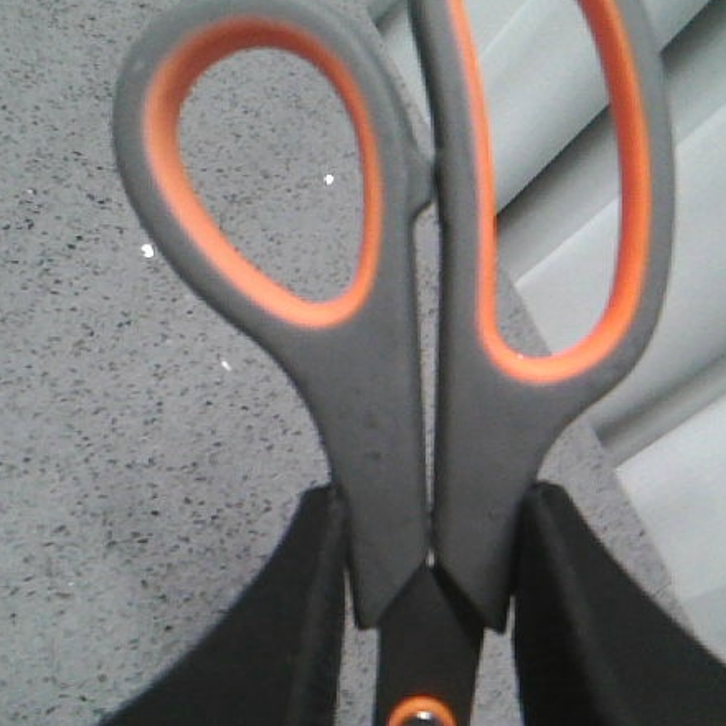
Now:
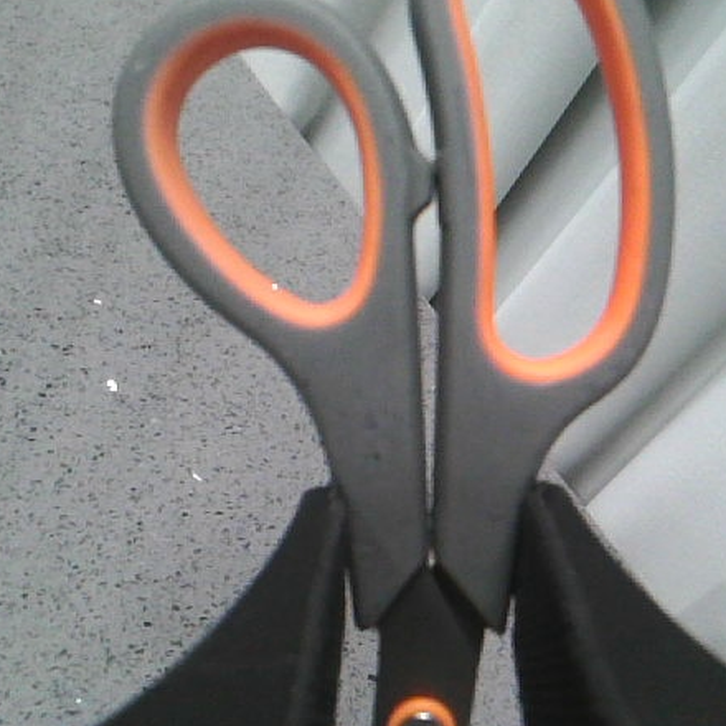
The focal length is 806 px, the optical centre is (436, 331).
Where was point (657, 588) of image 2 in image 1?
[677, 564]
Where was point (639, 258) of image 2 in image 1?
moved
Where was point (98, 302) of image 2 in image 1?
hidden
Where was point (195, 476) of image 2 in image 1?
[225, 365]
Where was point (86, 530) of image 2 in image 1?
[104, 401]
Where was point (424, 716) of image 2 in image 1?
moved
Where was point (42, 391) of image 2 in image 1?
[73, 244]
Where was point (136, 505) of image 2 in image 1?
[159, 385]
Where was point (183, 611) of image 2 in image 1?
[197, 506]
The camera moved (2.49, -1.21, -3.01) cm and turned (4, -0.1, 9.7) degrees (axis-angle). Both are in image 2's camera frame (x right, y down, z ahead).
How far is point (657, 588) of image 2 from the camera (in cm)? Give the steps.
Same point in image 1: (677, 564)
Lens distortion: small
With the camera's turn undone = (677, 564) rotated by (-4, 0.1, -9.7) degrees = (725, 581)
Parallax in x = 725 - 657 = 68 px
Pixels from centre = 725 - 436 = 289 px
Depth = (focal length * move right - pixels from centre * move ahead) / parallax = (806 * 2.49 - 289 * (-3.01)) / 68 = (2006.94 - (-869.89)) / 68 = 2876.83 / 68 = 42.3 cm
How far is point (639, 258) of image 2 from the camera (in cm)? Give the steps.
Same point in image 1: it moved, so can't triangulate
Depth ≈ 11.1 cm
